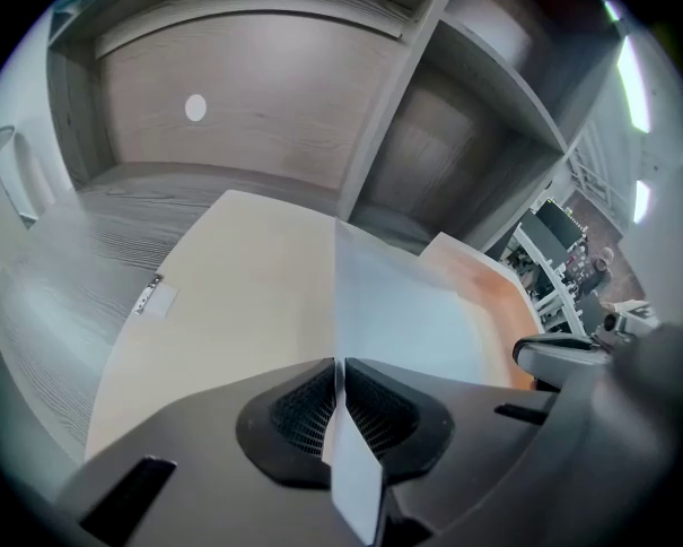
What is the depth value of the surface at (464,354)? Report lengths in cm. Roughly is fine. Write numbers in words. Answer: seventeen centimetres
Estimate depth: the surface at (446,138). Report lengths in cm. Roughly is fine. Write numbers in words. Answer: twenty-three centimetres
Does the surface at (278,142) lie beyond 42 centimetres of the camera? Answer: nope
